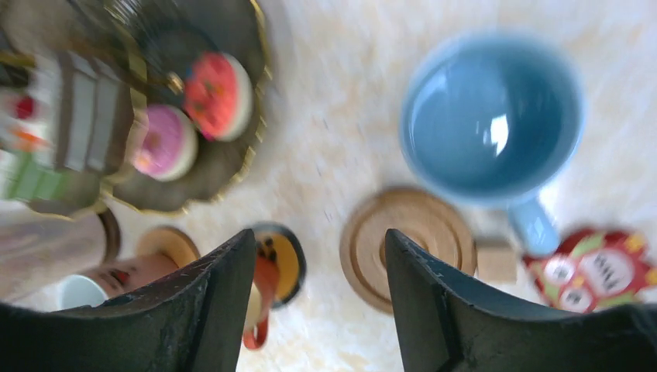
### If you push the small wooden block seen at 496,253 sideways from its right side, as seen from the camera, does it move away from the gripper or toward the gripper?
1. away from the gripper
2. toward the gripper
2

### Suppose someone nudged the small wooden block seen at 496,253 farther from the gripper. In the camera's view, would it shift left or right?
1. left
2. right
2

